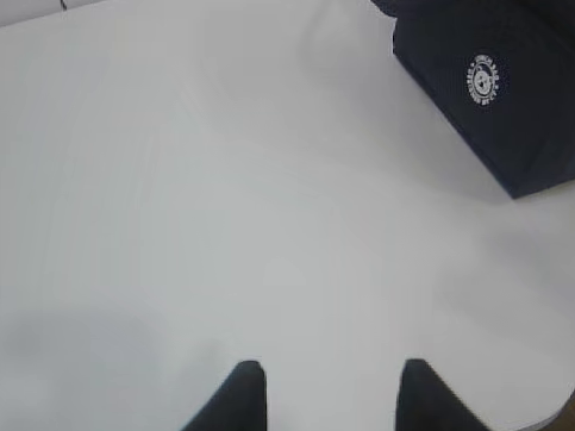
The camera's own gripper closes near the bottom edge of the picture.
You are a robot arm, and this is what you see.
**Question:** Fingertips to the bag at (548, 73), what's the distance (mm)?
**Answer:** 313 mm

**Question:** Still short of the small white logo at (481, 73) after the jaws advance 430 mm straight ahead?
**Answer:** no

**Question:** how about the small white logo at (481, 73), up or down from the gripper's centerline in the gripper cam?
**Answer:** up

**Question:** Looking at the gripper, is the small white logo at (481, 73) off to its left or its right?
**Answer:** right

